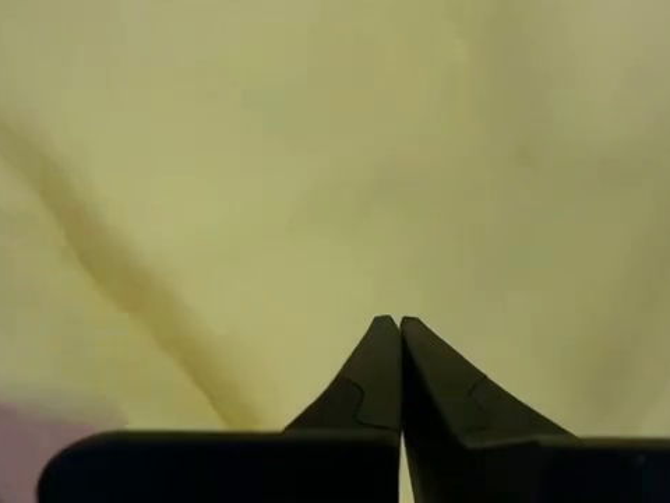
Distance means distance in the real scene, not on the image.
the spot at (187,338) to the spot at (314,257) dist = 77 mm.
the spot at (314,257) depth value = 160 mm.
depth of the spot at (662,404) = 131 mm.
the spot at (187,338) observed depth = 198 mm.
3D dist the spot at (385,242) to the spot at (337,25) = 69 mm.
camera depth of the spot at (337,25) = 140 mm.
